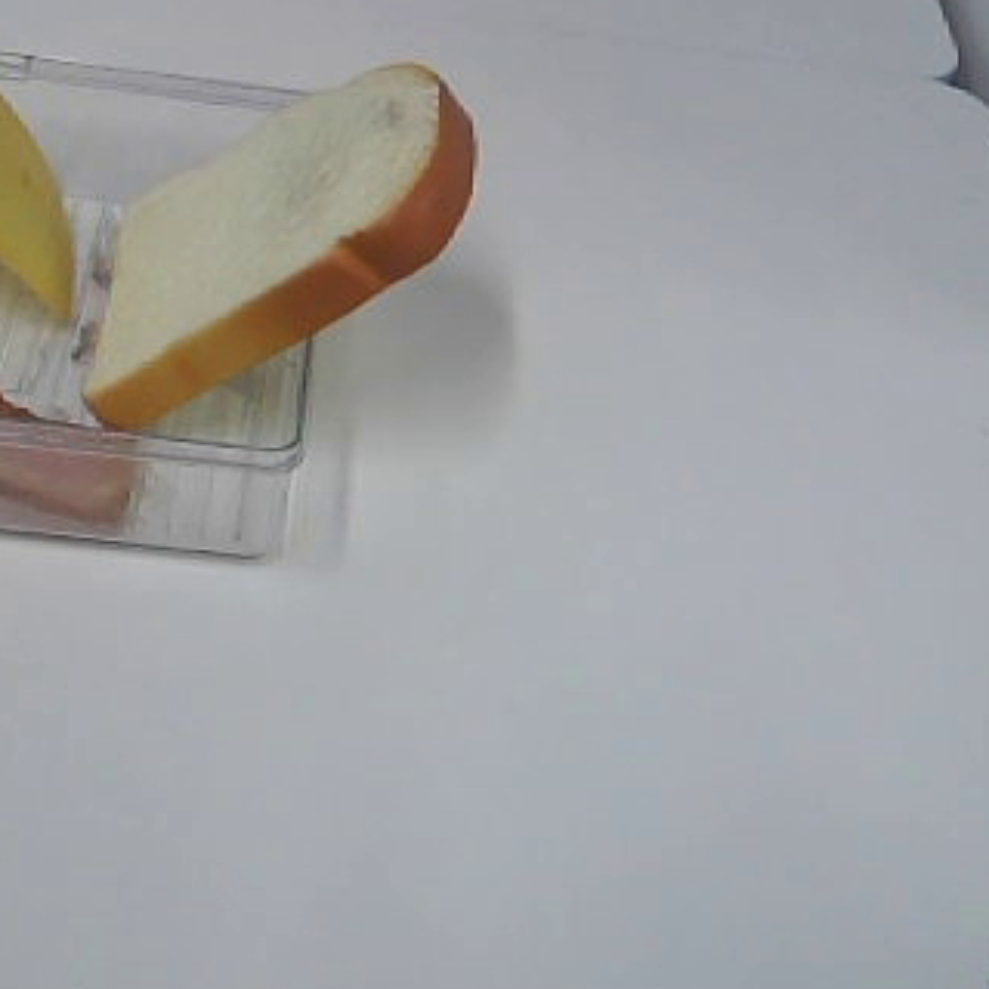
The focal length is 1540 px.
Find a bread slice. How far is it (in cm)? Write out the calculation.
Location: (341, 196)
Edge pixels: (96, 345), (467, 118)
Size in the image = √((467 - 96)² + (345 - 118)²) = 435 px
Real size ≈ 13.1 cm
Depth = focal length · real size / size in the image = 1540 · 13.1 / 435 = 46.4 cm
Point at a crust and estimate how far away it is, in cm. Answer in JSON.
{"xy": [381, 251], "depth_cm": 42.8}
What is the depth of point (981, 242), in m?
0.59
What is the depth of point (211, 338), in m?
0.45
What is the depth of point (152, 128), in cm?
55.3
